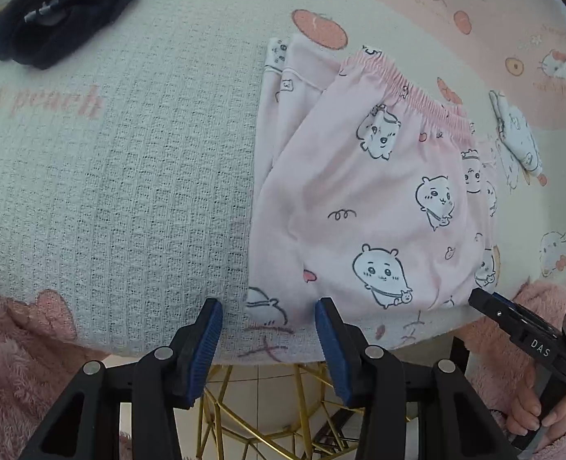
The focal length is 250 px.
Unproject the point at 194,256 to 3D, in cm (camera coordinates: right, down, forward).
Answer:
(-4.3, 1.3, 11.8)

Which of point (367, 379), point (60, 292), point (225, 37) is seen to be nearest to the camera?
point (367, 379)

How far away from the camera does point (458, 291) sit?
165mm

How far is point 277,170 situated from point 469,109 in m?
0.32

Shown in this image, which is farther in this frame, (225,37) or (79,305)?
(225,37)

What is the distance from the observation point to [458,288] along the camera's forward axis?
0.16m

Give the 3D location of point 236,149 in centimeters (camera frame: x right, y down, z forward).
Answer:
(-2.5, -4.4, 13.1)

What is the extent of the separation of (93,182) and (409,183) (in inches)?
7.57

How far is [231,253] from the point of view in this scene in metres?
0.12

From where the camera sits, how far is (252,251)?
0.388ft

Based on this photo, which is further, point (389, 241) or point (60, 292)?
point (389, 241)

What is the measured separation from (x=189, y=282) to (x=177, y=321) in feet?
0.07

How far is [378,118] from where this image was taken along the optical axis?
0.15 metres

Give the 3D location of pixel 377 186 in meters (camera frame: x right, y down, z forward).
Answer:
(0.057, -0.027, 0.146)

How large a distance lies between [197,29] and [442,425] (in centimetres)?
23.4

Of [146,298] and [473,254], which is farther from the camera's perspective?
[473,254]

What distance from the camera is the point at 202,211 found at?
0.12m

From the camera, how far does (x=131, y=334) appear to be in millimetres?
103

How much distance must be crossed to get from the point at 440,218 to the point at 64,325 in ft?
0.81

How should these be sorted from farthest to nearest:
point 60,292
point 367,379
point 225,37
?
1. point 225,37
2. point 60,292
3. point 367,379

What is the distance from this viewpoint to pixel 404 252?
0.490ft

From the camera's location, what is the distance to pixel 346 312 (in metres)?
0.13
